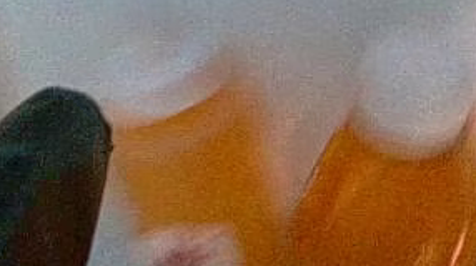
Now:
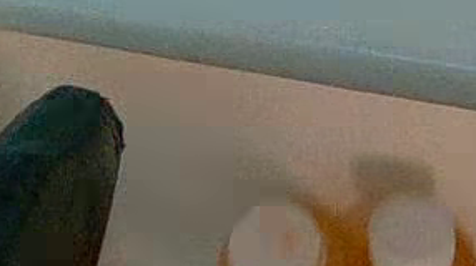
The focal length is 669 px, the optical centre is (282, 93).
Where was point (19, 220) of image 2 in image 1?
on the gripper
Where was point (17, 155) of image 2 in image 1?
on the gripper
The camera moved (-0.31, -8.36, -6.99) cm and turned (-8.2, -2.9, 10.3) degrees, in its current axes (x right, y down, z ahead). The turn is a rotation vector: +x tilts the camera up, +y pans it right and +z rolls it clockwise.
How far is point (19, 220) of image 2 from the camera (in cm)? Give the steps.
Same point in image 1: it moves with the camera, so can't triangulate
Depth by eye ≈ 6.5 cm
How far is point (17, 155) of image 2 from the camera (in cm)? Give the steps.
Same point in image 1: it moves with the camera, so can't triangulate
Depth by eye ≈ 7.4 cm
